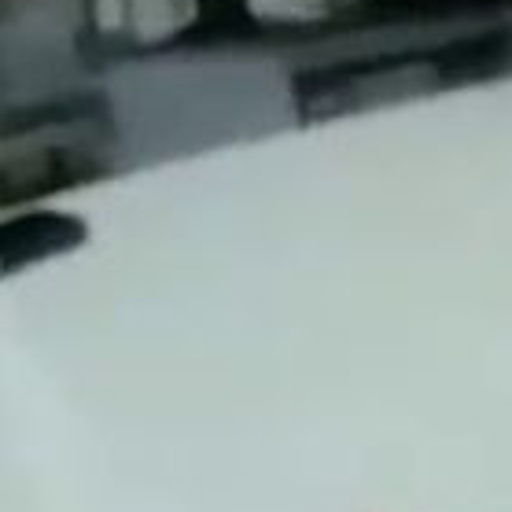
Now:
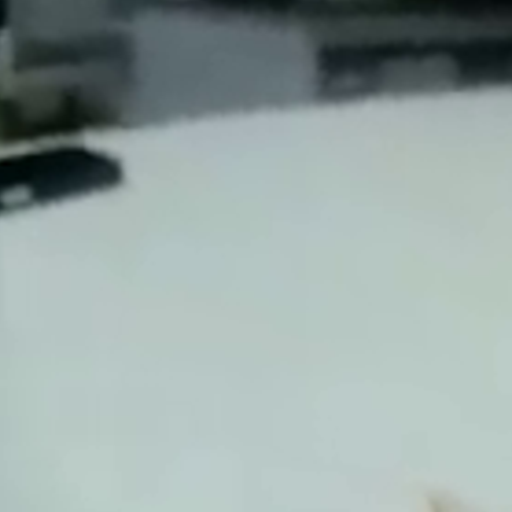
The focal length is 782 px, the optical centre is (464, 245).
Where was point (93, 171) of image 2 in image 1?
[60, 233]
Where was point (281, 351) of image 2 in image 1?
[241, 388]
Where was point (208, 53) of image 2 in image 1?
[180, 96]
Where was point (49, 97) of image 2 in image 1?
[35, 161]
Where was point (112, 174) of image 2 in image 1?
[78, 235]
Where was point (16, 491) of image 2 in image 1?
out of view
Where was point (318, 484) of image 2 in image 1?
out of view
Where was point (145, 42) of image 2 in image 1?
[119, 94]
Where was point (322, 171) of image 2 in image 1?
[284, 201]
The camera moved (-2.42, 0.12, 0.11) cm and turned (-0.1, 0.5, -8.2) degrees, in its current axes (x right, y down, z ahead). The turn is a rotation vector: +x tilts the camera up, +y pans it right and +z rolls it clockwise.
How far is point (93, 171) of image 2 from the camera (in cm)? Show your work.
In image 1: (60, 233)
Lens distortion: too large to triangulate
Depth by eye ~ 42.3 cm
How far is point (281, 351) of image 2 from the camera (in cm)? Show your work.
In image 1: (241, 388)
Lens distortion: too large to triangulate
Depth by eye ~ 26.4 cm
